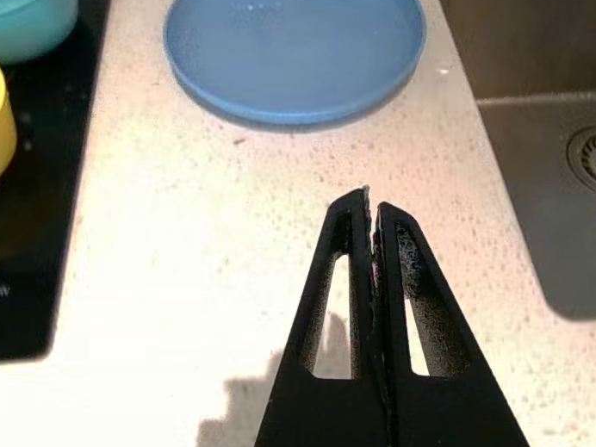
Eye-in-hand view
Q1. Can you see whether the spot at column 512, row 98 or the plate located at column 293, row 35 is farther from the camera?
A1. Looks like the spot at column 512, row 98.

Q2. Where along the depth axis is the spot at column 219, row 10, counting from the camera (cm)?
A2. 48.4 centimeters or so.

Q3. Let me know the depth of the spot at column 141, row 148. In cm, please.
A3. It's about 40.6 centimeters away.

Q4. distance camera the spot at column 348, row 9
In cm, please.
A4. 48.4 centimeters or so.

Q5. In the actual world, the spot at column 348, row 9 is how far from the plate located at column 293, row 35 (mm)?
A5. About 57 millimeters, straight-line.

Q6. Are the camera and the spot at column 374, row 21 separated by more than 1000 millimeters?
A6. no

